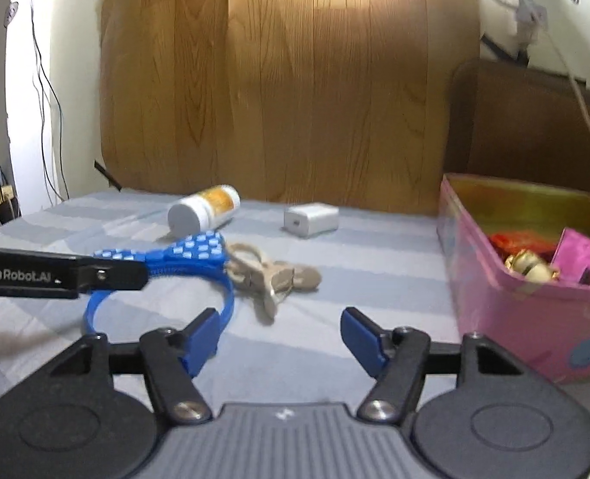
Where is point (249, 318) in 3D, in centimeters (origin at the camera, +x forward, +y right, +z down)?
(22.8, -3.3, 5.8)

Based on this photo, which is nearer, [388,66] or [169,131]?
[388,66]

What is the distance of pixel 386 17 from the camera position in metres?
0.38

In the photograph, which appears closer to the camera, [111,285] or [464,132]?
[111,285]

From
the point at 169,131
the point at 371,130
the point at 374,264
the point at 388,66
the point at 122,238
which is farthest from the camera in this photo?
the point at 169,131

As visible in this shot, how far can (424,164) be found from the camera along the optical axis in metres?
0.47

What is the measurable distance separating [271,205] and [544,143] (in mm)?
469

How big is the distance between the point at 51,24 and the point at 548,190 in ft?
3.83

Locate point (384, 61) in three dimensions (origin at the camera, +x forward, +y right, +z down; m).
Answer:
(0.419, 0.138, -0.269)

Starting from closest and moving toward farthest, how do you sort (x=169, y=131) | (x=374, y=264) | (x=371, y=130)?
(x=374, y=264) → (x=371, y=130) → (x=169, y=131)

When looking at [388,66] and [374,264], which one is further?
[388,66]

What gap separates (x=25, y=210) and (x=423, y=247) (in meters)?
0.90

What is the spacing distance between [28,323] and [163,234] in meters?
0.22

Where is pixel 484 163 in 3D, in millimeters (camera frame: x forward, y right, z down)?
(426, 296, -117)

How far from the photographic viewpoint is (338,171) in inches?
20.31

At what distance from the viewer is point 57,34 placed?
0.54 m

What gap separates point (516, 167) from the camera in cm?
40.8

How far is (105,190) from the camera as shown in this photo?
672 millimetres

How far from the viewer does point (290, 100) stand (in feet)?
1.58

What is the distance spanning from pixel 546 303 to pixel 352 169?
413 millimetres

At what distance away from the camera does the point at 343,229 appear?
1.340 ft

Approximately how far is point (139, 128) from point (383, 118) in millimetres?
471

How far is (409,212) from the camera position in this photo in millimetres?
504
